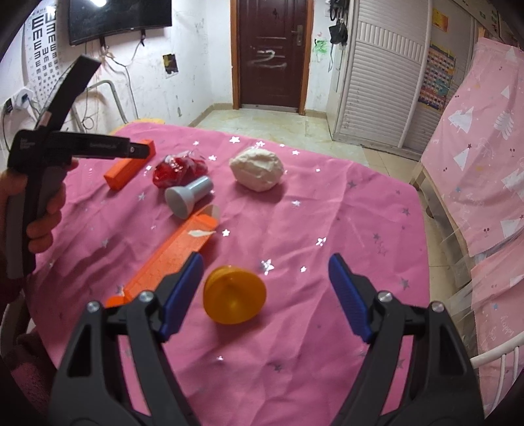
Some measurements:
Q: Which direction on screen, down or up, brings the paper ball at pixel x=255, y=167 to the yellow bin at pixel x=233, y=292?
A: Down
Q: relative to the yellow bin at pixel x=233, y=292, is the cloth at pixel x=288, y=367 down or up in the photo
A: Down
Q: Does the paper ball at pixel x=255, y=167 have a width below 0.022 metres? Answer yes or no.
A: No
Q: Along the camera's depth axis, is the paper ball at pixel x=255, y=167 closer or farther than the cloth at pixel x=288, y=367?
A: Farther
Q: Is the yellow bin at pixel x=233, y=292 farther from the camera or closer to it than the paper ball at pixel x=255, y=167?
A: Closer
